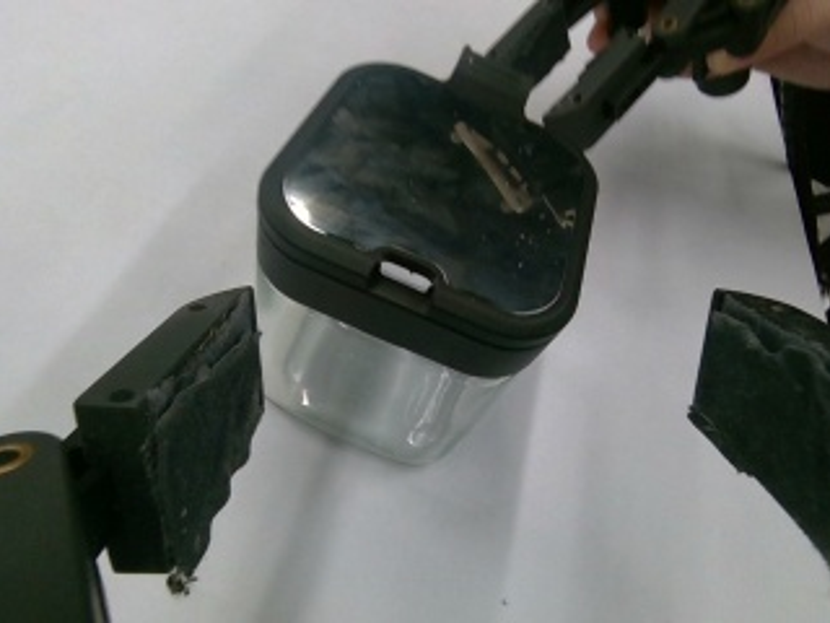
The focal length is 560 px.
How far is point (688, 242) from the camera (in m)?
0.286
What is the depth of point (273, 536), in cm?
15.9
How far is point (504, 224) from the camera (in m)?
0.129
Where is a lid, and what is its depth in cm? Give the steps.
Position in the image: (429, 198)
Opposite edges: (282, 153), (576, 282)
Size in the image = sqrt((576 - 282)**2 + (282 - 153)**2) = 321 px
Actual size ~ 7.2 cm
Distance from the camera = focal length * actual size / size in the image = 560 * 7.2 / 321 = 12.6 cm
